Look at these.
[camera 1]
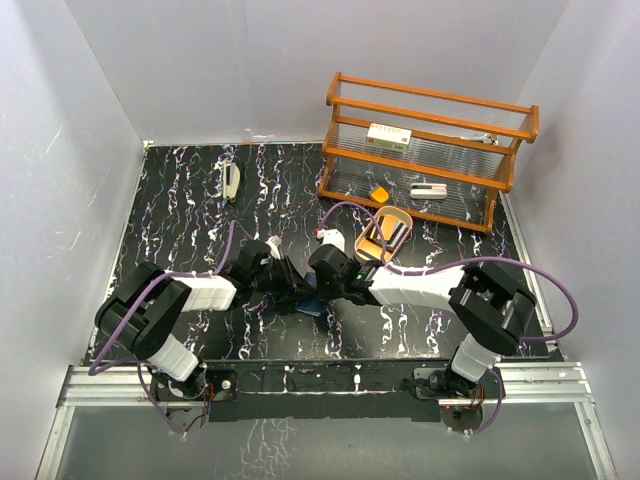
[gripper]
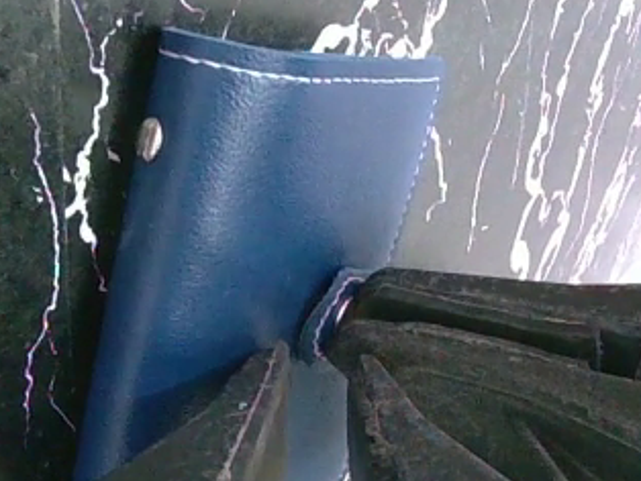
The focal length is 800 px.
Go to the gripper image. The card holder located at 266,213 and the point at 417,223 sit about 0.098m from each other.
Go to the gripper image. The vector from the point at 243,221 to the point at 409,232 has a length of 0.099m.
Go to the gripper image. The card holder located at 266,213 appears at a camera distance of 0.129m.
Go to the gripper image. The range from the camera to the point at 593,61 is 0.297m.
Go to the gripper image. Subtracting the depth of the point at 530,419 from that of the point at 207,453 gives -0.034m.
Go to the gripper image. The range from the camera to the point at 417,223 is 0.220m.
